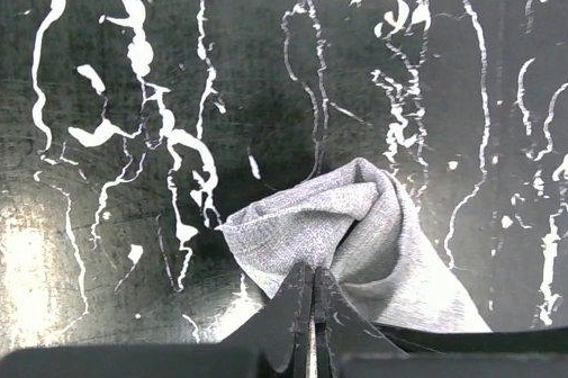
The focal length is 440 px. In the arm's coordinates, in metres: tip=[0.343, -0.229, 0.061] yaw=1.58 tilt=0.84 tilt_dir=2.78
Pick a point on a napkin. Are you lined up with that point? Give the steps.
Napkin: pixel (349, 228)
Going straight down, the gripper lands at: (275, 254)
Gap right in the image ≈ 0.019 m
Gap up in the image ≈ 0.015 m
Image right, in the arm's axes = (cos(yaw), sin(yaw)) = (cos(1.58), sin(1.58)) = (-0.009, 1.000)
Image up, in the arm's axes = (-sin(yaw), cos(yaw)) = (-1.000, -0.009)
Move = gap right × image right + gap up × image up = 0.019 × (-0.009, 1.000) + 0.015 × (-1.000, -0.009) = (-0.015, 0.019) m
Goal = tip + move = (0.343, -0.229) + (-0.015, 0.019) = (0.328, -0.210) m
Length of the move = √((-0.015)² + 0.019²) = 0.024 m
Lined up (within 0.02 m)? 0.024 ≥ 0.02, so no
